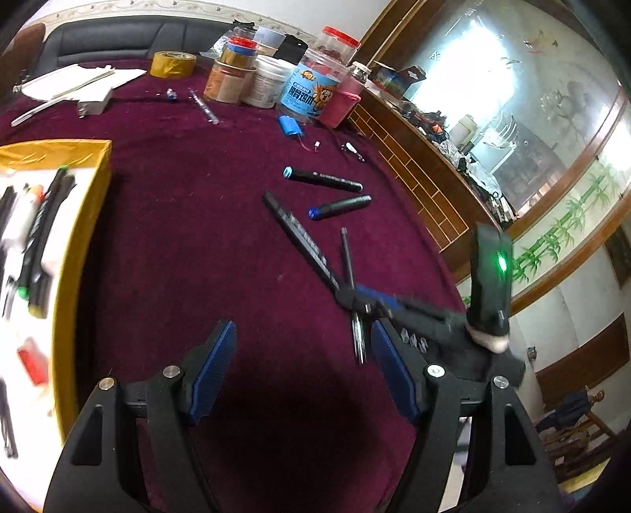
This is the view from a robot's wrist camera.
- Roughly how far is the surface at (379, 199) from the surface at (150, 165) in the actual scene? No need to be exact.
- ~0.38 meters
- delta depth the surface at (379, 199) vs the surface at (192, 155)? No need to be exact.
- ~0.17 meters
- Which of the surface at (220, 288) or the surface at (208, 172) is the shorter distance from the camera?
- The surface at (220, 288)
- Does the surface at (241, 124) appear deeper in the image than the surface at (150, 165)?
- Yep
